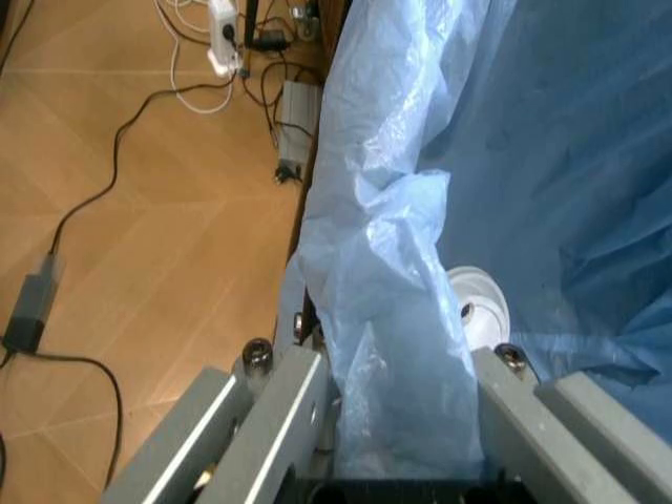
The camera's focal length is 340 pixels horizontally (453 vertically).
How far do you reckon point column 125, row 268 is from point column 223, row 132?
[A] 409 mm
[B] 229 mm
A
How far is point column 273, row 172 from point column 154, row 203?
[A] 333 mm
[B] 181 mm
A
Along the viewing direction, how far away is point column 120, row 61?
[A] 501 mm
[B] 1066 mm
B
If I'm looking through this camera, how far away is point column 273, row 172?
[A] 1033 mm
[B] 494 mm
[C] 236 mm
A
Give the depth of point column 72, row 318 relative to the camera.
[A] 253 mm
[B] 1332 mm
[C] 766 mm
[D] 440 mm
C
Distance from camera: which is greater, point column 223, row 132 or point column 125, row 268?
[A] point column 125, row 268
[B] point column 223, row 132
B
